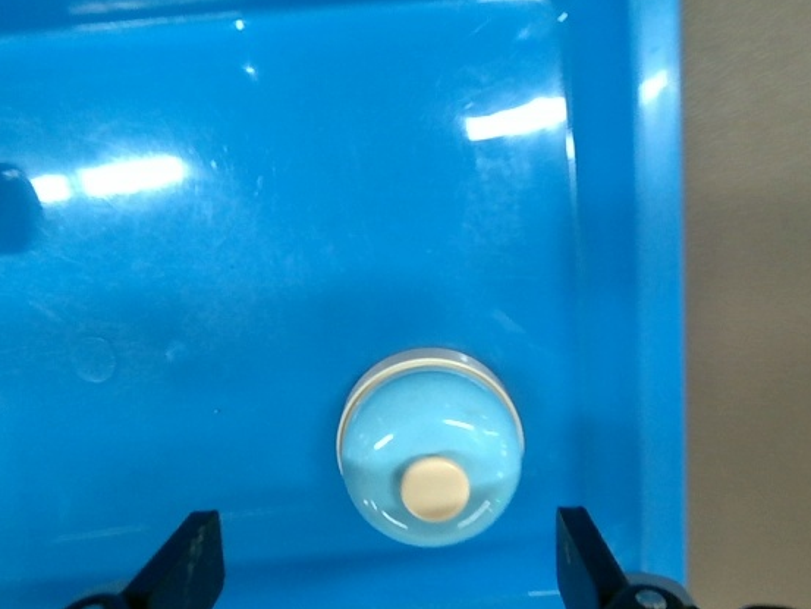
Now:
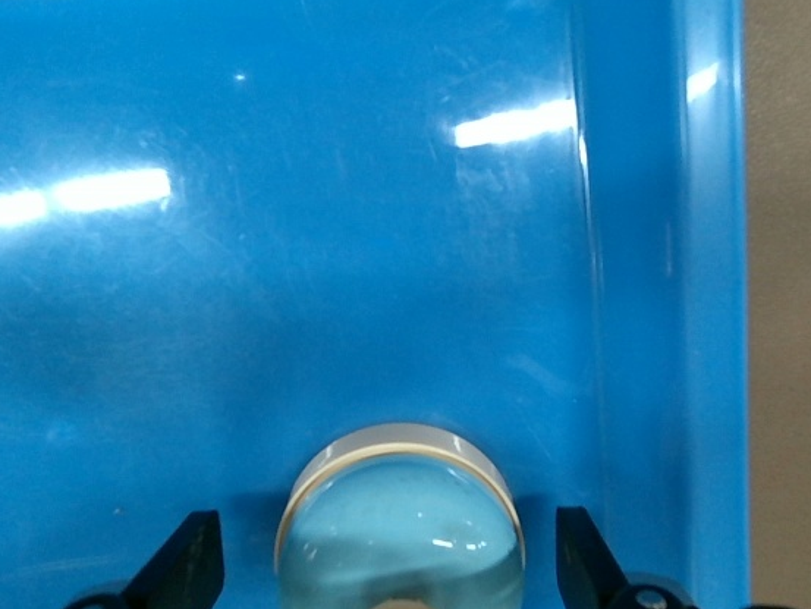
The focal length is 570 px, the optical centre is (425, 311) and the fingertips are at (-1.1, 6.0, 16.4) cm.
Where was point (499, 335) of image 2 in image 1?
[504, 284]
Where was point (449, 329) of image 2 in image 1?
[468, 277]
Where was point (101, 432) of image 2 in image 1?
[207, 351]
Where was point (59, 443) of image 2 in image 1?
[176, 359]
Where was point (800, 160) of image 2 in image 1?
[734, 155]
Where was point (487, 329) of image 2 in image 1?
[496, 278]
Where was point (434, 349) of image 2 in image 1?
[456, 293]
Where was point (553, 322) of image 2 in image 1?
[547, 273]
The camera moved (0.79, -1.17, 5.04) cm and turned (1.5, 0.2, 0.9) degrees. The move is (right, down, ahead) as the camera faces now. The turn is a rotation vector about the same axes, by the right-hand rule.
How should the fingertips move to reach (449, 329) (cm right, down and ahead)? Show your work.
In image 1: (468, 277)
Lens distortion: small
Without the rotation = (468, 277) rotated by (-1.5, -0.2, -0.9) degrees = (466, 291)
Parallax in y = 291 − 329 = -38 px
Pixels from centre = 291 − 311 = -20 px
Depth = (focal length × move down − pixels from centre × move ahead) / parallax = (570 × (-1.17) − (-20) × 5.04) / (-38) = (-666.9 − (-100.8)) / (-38) = -566.1 / (-38) = 14.9 cm
Right of the camera = (x − centre x) × depth / focal length = (449 − 425) × 14.9 / 570 = 0.6 cm
Down from the camera = (y − centre y) × depth / focal length = (329 − 311) × 14.9 / 570 = 0.5 cm
Offset = (right, down, depth) − fingertips = (0.6, 0.5, 14.9) − (-1.1, 6.0, 16.4) = (1.7, -5.5, -1.5) cm
Between the fingers? no
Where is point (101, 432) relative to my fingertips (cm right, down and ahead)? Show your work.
In image 1: (207, 351)
Lens distortion: small
Without the rotation = (207, 351) rotated by (-1.5, -0.2, -0.9) degrees = (205, 370)
Parallax in x = 205 − 101 = 104 px
Pixels from centre = 205 − 425 = -220 px
Depth = (focal length × move right − pixels from centre × move ahead) / parallax = (570 × 0.79 − (-220) × 5.04) / 104 = (450.3 − (-1108.8)) / 104 = 1559.1 / 104 = 15.0 cm
Right of the camera = (x − centre x) × depth / focal length = (101 − 425) × 15.0 / 570 = -8.5 cm
Down from the camera = (y − centre y) × depth / focal length = (432 − 311) × 15.0 / 570 = 3.2 cm
Offset = (right, down, depth) − fingertips = (-8.5, 3.2, 15.0) − (-1.1, 6.0, 16.4) = (-7.4, -2.8, -1.4) cm
Between the fingers? no
